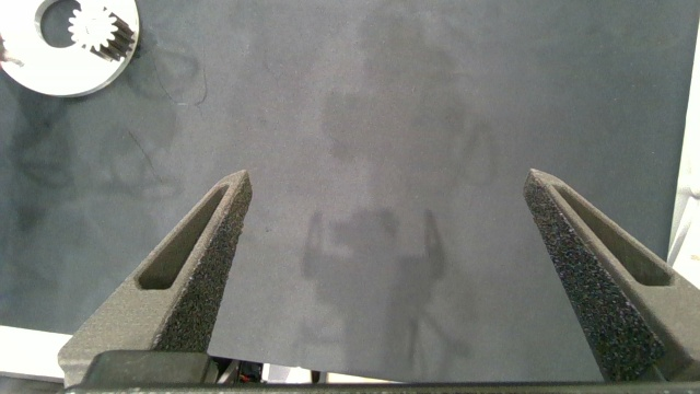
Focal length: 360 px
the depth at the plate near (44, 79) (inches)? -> That's 13.4 in.
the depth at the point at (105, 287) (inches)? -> That's 13.5 in.
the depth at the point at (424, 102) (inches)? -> That's 13.6 in.
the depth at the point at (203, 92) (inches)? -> That's 13.7 in.
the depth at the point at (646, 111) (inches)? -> That's 13.6 in.
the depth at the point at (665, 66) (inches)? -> That's 13.6 in.
